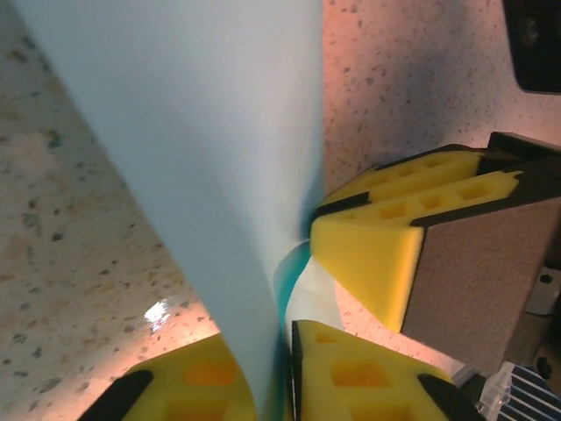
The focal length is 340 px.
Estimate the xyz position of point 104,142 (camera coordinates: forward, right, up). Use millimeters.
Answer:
(75, -39, 15)

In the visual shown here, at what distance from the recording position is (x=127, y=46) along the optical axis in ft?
0.23

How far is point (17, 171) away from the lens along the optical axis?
0.223 feet

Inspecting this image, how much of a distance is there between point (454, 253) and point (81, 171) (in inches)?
3.72

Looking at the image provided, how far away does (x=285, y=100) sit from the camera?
0.343 ft

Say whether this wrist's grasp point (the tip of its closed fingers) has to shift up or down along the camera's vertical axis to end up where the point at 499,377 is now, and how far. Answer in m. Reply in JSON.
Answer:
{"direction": "down", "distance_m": 0.208}

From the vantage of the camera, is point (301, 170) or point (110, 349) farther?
point (301, 170)

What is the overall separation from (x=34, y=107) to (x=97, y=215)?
1.02 inches

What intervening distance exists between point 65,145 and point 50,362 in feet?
0.17

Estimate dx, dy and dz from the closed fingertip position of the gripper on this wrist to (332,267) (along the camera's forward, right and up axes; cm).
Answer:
(2.3, 1.6, 1.5)

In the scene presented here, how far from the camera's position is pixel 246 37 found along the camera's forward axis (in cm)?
9.0

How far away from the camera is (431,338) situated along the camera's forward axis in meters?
0.10

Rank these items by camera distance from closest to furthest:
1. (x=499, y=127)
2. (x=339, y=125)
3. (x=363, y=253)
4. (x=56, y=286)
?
(x=56, y=286) → (x=363, y=253) → (x=339, y=125) → (x=499, y=127)

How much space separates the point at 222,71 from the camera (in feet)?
0.29

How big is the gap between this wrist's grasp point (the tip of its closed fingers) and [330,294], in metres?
0.06

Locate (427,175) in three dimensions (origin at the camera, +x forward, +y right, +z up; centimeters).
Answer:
(12.1, 5.2, 1.2)

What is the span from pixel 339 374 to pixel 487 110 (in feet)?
0.72

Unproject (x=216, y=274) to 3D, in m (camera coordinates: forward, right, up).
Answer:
(0.096, -0.018, -0.018)

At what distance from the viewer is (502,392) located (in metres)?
0.54

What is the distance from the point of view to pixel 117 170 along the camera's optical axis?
0.263 ft

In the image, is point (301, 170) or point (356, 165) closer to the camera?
point (301, 170)

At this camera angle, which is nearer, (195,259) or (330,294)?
(195,259)

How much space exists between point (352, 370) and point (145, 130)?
0.220 feet

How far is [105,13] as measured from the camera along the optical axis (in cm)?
6.4

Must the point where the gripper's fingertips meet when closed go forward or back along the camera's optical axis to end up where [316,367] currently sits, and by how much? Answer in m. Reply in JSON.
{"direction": "back", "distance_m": 0.028}

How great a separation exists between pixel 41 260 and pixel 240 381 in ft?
0.17

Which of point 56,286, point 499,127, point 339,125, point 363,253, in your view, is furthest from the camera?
point 499,127
